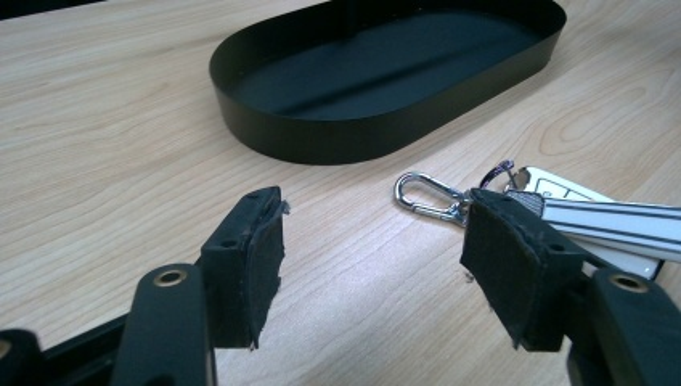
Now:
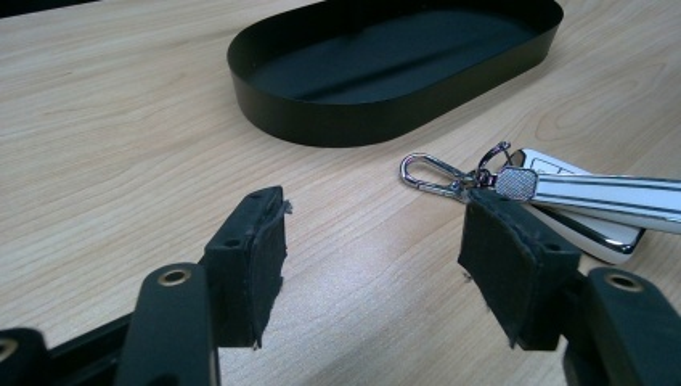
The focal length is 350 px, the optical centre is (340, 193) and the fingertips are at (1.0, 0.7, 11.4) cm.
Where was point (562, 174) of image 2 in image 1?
[571, 198]
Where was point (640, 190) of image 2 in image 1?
[655, 220]
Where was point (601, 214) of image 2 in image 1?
[617, 245]
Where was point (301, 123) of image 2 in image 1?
[288, 139]
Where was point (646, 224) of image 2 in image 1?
[665, 257]
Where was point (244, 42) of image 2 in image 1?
[230, 50]
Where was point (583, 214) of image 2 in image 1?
[597, 244]
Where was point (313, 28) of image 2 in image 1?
[304, 33]
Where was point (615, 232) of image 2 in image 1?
[631, 263]
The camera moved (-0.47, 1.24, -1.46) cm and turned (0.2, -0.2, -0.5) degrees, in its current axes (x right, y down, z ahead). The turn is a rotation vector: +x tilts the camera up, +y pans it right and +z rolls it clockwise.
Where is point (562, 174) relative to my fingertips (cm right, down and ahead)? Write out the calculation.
Match in image 1: (571, 198)
Lens distortion: small
With the camera's turn undone = (571, 198) rotated by (-0.2, 0.2, 0.5) degrees = (573, 201)
Parallax in y = 201 - 174 = 27 px
Pixels from centre = 201 - 193 = 8 px
Depth = (focal length * move down - pixels from centre * move ahead) / parallax = (350 * 1.24 - 8 * (-1.46)) / 27 = (434 - (-11.68)) / 27 = 445.68 / 27 = 16.5 cm
Right of the camera = (x - centre x) * depth / focal length = (562 - 340) * 16.5 / 350 = 10.5 cm
Down from the camera = (y - centre y) * depth / focal length = (174 - 193) * 16.5 / 350 = -0.9 cm
Offset = (right, down, depth) - fingertips = (10.5, -0.9, 16.5) - (1.0, 0.7, 11.4) = (9.5, -1.6, 5.1) cm
Between the fingers? no
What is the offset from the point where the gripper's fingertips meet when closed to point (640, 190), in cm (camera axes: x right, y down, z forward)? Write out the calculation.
Match in image 1: (655, 220)
Lens distortion: small
With the camera's turn undone = (655, 220) rotated by (-0.2, 0.2, 0.5) degrees = (657, 224)
Parallax in y = 224 - 190 = 34 px
Pixels from centre = 224 - 193 = 31 px
Depth = (focal length * move down - pixels from centre * move ahead) / parallax = (350 * 1.24 - 31 * (-1.46)) / 34 = (434 - (-45.26)) / 34 = 479.26 / 34 = 14.1 cm
Right of the camera = (x - centre x) * depth / focal length = (640 - 340) * 14.1 / 350 = 12.1 cm
Down from the camera = (y - centre y) * depth / focal length = (190 - 193) * 14.1 / 350 = -0.1 cm
Offset = (right, down, depth) - fingertips = (12.1, -0.1, 14.1) - (1.0, 0.7, 11.4) = (11.1, -0.8, 2.7) cm
Between the fingers? no
